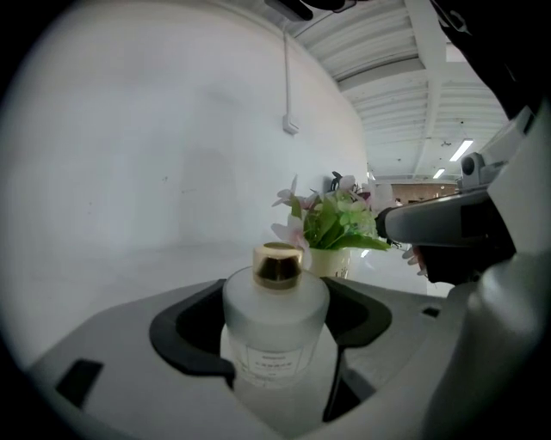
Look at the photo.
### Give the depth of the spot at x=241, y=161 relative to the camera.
Around 45.0 centimeters

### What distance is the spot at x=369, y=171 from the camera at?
Around 421.5 centimeters

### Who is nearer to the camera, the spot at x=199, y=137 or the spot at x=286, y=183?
The spot at x=199, y=137

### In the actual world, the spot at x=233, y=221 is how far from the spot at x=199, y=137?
Around 30.7 centimeters

